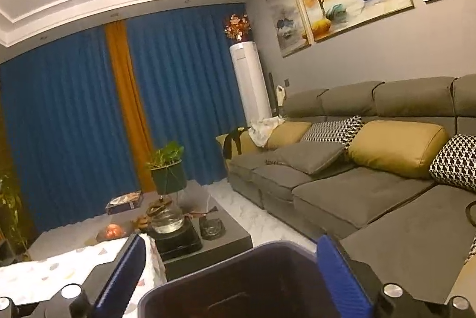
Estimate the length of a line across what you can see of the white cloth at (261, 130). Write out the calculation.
Real size ≈ 32.2 cm
Opposite edges: (253, 141), (272, 117)
Apparent size = √((272 − 253)² + (141 − 117)²) = 31 px
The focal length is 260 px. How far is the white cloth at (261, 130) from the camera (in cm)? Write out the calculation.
Distance = focal length × real size ÷ apparent size = 260 × 32.2 ÷ 31 = 270.1 cm
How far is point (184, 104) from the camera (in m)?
3.197
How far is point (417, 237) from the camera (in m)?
0.675
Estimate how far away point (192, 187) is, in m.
1.897
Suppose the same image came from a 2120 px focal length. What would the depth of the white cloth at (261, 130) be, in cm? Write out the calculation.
Distance = focal length × real size ÷ apparent size = 2120 × 32.2 ÷ 31 = 2202.1 cm
